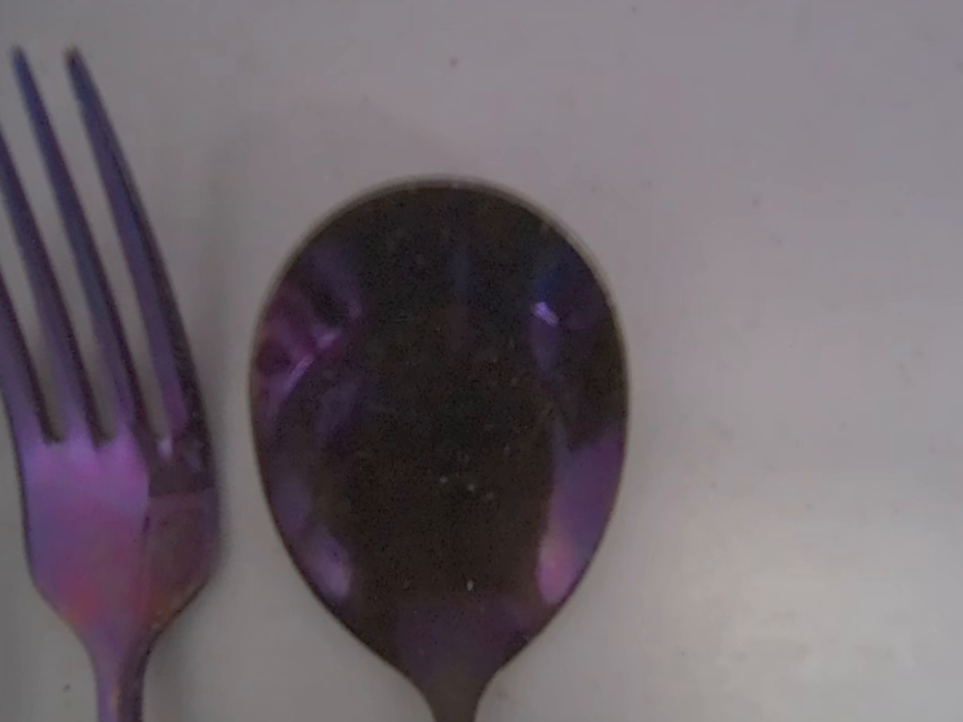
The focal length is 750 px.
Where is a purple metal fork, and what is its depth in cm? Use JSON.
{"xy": [118, 484], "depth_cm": 8.6}
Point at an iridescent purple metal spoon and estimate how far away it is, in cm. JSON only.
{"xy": [435, 391], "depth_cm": 8.5}
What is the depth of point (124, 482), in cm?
8.6
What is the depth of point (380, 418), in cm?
8.5
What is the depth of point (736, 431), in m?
0.092
